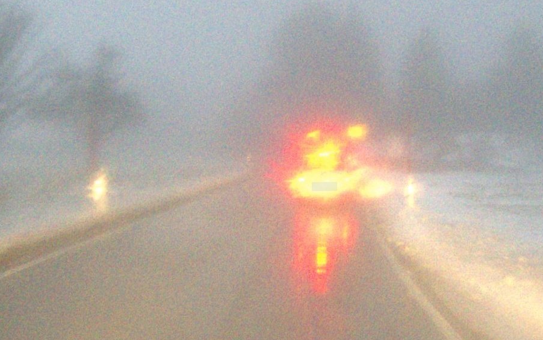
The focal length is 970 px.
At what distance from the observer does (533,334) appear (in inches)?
348

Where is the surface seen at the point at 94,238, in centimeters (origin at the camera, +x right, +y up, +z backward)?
(-296, -108, -1619)

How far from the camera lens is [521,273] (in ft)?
38.6

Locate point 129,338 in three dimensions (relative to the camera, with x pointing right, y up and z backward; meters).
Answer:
(-1.16, -1.31, -7.96)

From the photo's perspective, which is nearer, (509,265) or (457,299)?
(457,299)

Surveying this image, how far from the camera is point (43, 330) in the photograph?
8.12 meters

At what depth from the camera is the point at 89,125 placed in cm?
2077

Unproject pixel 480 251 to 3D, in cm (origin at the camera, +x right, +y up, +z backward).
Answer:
(297, -110, -1389)

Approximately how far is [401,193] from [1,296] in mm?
12246

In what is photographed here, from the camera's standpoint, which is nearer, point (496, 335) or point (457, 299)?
point (496, 335)

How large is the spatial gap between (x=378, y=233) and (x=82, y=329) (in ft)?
34.9

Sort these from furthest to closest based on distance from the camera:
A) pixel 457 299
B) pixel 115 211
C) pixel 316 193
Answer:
pixel 316 193, pixel 115 211, pixel 457 299

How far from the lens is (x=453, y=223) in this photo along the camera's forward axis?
1734 centimetres

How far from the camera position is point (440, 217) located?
19.7 meters

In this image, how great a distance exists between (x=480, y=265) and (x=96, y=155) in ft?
34.8

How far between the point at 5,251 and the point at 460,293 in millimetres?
6394

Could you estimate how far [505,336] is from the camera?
8720 mm

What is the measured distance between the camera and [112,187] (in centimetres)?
2104

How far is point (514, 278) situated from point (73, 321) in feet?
16.5

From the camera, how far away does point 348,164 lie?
1053 inches

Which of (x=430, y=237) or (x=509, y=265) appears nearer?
(x=509, y=265)

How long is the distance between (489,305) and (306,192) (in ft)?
53.5

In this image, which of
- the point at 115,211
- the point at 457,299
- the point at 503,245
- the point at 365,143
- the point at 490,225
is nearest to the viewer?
the point at 457,299
